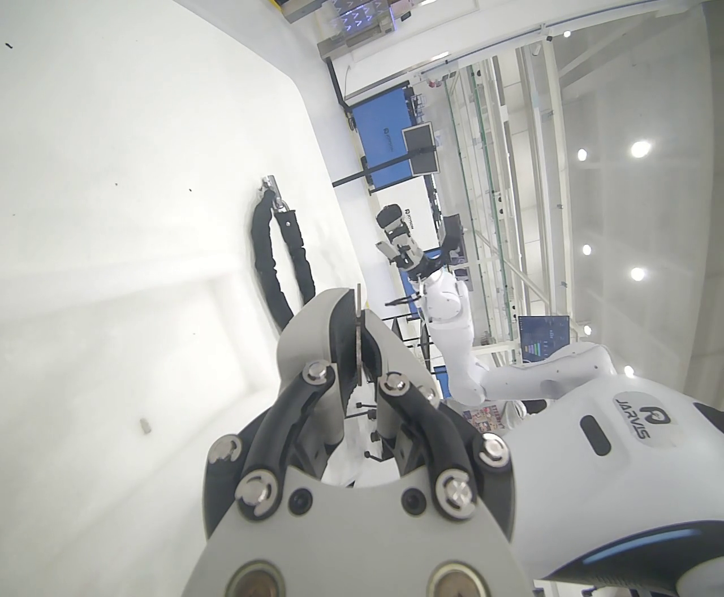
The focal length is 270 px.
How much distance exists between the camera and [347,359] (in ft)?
0.371

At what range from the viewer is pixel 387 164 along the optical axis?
2.147m

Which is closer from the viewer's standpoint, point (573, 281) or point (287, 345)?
point (287, 345)

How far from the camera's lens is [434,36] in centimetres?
297.0

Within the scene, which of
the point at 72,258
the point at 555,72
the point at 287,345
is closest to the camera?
the point at 287,345

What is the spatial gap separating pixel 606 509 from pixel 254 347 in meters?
0.461

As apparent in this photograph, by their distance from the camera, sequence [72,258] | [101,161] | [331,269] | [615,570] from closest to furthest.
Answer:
[72,258] < [101,161] < [615,570] < [331,269]

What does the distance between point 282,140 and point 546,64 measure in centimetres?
450.4

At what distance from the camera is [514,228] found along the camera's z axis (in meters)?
4.510

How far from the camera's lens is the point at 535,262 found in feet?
15.010

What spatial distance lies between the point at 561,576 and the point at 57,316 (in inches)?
23.80

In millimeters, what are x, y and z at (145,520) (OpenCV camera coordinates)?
(-135, 138, 162)

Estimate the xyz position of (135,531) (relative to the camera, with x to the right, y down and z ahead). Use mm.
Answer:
(-137, 141, 155)

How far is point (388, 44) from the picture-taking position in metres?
3.151

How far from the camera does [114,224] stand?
0.206m

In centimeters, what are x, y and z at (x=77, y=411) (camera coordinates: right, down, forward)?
(-16.6, 6.3, 15.1)

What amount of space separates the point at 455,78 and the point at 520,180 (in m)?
1.797

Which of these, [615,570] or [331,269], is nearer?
[615,570]

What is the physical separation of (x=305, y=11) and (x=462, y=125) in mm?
2691

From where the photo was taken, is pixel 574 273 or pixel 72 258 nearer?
pixel 72 258

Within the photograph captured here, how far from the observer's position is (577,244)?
398.1 cm

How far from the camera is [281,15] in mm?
2615

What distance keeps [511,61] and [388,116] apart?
197.8cm
